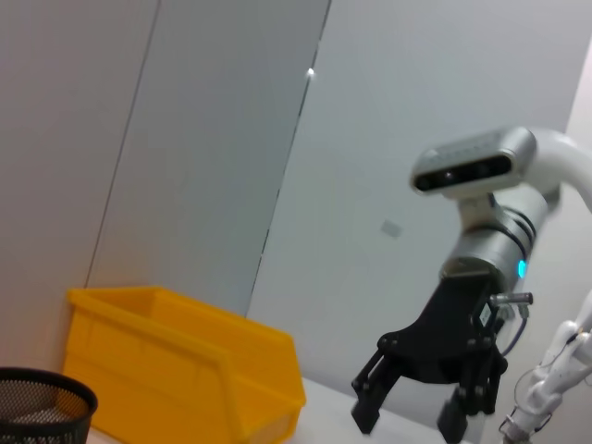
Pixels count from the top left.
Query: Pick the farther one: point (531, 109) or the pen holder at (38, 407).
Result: Point (531, 109).
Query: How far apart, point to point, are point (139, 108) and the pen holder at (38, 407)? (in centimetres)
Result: About 31.5 cm.
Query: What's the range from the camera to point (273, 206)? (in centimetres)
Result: About 93.8 cm.
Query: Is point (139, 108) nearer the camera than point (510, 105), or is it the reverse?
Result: Point (139, 108).
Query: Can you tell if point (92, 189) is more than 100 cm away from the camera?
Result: No.
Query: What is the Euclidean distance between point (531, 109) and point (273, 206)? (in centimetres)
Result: About 41.6 cm.
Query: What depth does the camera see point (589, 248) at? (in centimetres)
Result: About 219.1 cm.
